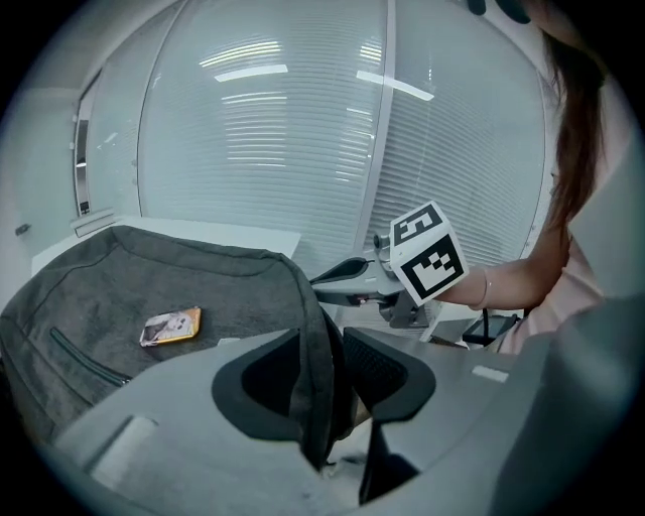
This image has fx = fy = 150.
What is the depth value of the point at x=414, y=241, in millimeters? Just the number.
119

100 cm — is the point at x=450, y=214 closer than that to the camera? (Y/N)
Y.

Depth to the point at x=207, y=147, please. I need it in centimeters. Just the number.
41.6

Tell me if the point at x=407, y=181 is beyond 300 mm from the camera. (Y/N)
Y.

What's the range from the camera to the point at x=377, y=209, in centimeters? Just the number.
51.0

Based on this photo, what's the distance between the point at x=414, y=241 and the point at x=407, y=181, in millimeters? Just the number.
479

